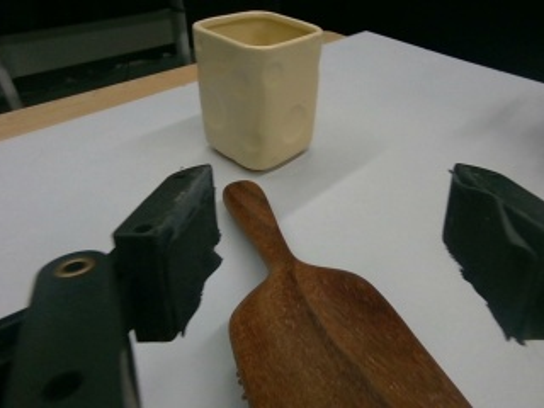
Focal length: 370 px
### How far back from the lens is the hairbrush at [320, 313], in cm? Number only.
17.3

### At what distance from the camera does the cup at [257, 84] appear, in cm? Number only.
27.1

### From the camera, how far is the surface at [135, 17], in cm? Number only.
171.0

### What is the true 3D distance from the surface at [509, 147] to the hairbrush at [320, 313], in cm? Number only.
33.7

